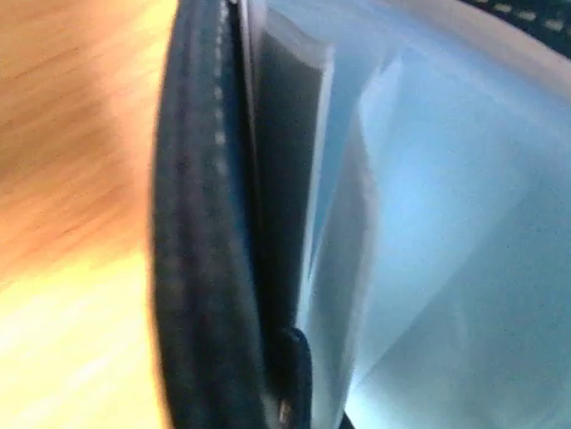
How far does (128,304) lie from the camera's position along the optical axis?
0.441 feet

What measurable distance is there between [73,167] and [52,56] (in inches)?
0.93

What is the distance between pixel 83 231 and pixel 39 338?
29 millimetres

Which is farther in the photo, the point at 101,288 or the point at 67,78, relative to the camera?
the point at 101,288

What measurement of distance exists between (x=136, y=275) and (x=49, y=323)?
1.05 inches

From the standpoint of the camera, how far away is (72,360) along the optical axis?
12.5 centimetres

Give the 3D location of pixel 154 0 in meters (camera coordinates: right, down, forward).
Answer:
(-0.027, -0.044, 0.098)

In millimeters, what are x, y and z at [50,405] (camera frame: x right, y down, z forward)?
(-64, 52, 126)

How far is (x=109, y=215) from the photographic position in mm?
114

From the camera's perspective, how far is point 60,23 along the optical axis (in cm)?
8.4

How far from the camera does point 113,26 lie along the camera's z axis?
9.3 cm

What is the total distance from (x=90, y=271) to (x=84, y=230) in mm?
13

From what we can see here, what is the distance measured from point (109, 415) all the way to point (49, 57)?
4.58 inches

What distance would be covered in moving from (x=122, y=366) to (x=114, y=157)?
73mm

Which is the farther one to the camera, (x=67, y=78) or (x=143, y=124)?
(x=143, y=124)

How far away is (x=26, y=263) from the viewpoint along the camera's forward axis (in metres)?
0.10

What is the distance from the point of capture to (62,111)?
91 millimetres

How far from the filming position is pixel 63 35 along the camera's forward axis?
0.280 feet

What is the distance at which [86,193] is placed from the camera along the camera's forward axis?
0.345ft

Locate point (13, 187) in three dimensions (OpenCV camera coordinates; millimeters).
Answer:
(-53, -5, 90)
